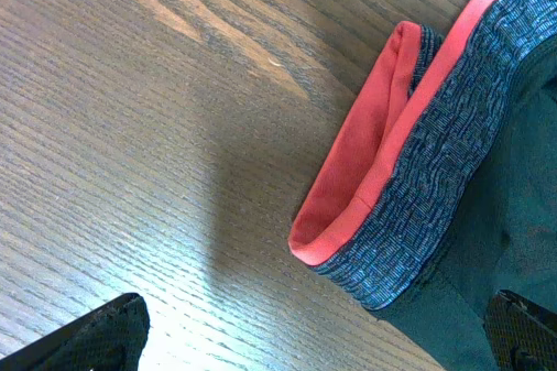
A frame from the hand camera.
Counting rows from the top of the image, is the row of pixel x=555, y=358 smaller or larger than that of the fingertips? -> larger
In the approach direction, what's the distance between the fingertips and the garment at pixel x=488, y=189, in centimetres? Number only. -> 10.1
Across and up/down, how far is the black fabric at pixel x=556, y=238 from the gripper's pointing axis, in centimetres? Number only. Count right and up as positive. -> (13.2, -4.1)
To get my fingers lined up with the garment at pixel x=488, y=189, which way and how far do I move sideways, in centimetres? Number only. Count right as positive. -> 9.2
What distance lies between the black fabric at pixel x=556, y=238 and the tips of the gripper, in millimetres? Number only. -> 166
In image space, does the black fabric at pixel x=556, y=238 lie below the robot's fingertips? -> no
